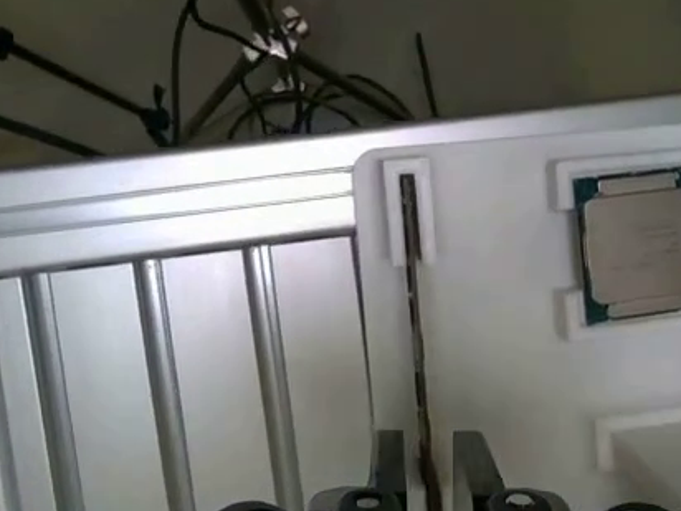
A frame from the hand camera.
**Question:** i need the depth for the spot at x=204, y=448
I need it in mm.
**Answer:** 250

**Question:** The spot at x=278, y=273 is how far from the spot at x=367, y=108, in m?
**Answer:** 0.804

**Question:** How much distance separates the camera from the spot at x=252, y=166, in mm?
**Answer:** 238

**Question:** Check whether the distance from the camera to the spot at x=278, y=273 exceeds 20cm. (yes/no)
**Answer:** Yes.

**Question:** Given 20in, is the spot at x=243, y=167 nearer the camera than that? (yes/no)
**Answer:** Yes.

